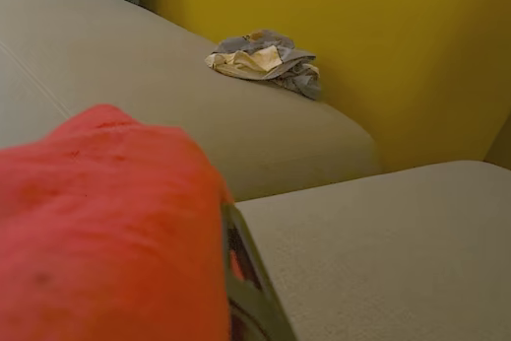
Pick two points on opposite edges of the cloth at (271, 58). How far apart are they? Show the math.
True size ≈ 18.3 cm
Edges: (220, 44), (318, 72)
Size in pixels = √((318 - 220)² + (72 - 44)²) = 102 px
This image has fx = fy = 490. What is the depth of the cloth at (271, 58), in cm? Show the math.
Distance = focal length · true size / size in pixels = 490 · 18.3 / 102 = 87.9 cm
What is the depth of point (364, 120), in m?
0.887
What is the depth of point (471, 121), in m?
0.883
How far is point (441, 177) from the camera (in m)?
0.680
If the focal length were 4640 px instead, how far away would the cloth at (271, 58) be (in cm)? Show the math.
Distance = focal length · true size / size in pixels = 4640 · 18.3 / 102 = 832.5 cm
